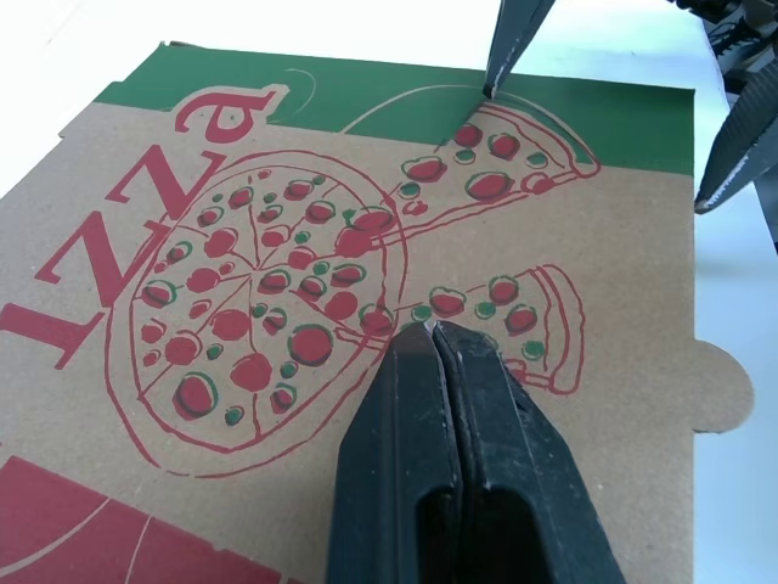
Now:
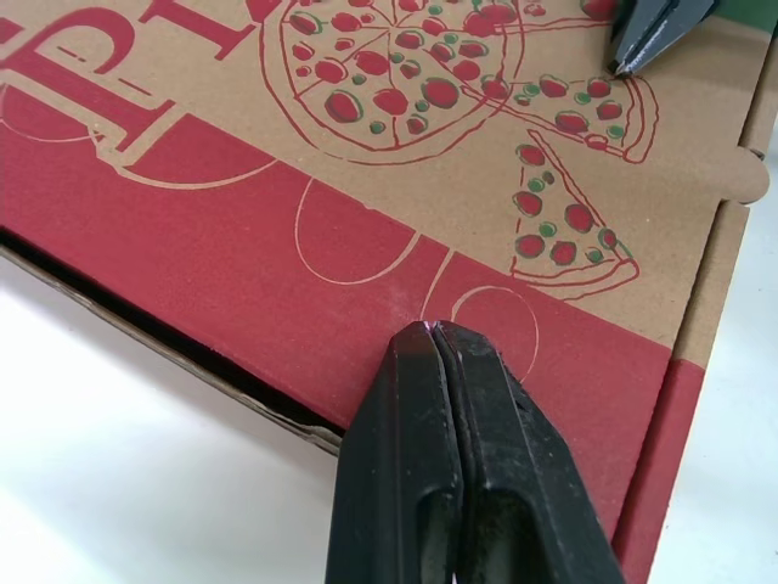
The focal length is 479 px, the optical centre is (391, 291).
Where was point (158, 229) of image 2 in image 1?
out of view
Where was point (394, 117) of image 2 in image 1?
[255, 394]
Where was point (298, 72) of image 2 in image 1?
[145, 360]
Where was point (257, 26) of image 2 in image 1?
[105, 312]
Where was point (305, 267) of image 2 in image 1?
out of view
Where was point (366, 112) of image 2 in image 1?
[221, 396]
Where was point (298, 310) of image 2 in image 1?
out of view
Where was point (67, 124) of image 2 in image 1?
out of view
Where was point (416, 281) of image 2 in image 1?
out of view
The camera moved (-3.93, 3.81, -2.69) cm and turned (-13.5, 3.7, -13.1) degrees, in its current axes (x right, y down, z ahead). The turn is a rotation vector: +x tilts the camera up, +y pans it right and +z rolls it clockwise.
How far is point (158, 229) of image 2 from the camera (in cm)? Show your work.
In image 1: out of view, so can't triangulate
Depth ≈ 11.1 cm
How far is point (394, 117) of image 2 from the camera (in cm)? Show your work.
In image 1: (255, 394)
Lens distortion: small
Without the rotation = (255, 394) rotated by (13.5, -3.7, 13.1) degrees = (216, 244)
Shift in x = 216 - 394 = -178 px
Pixels from centre = 216 - 391 = -175 px
Depth = (focal length · move right - pixels from centre · move ahead) / shift = (479 · (-3.93) - (-175) · (-2.69)) / (-178) = (-1882.47 - 470.75) / (-178) = -2353.22 / (-178) = 13.2 cm
